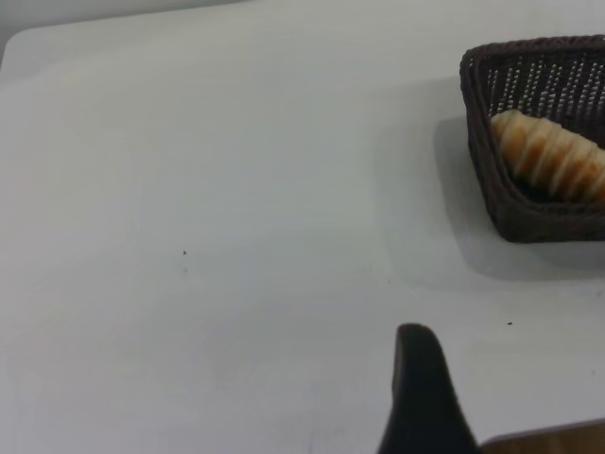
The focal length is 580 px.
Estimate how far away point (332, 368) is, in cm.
48.6
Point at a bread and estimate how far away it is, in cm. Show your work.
Position in the image: (551, 158)
Opposite edges: (535, 186), (563, 128)
Size in the image = sqrt((563 - 535)^2 + (186 - 128)^2) = 64 px
True size: about 5.5 cm
Depth = focal length * true size / size in the image = 580 * 5.5 / 64 = 49.8 cm
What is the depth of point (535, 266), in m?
0.53
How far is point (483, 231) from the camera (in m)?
0.55
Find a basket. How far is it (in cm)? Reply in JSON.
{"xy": [551, 78], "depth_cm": 57.6}
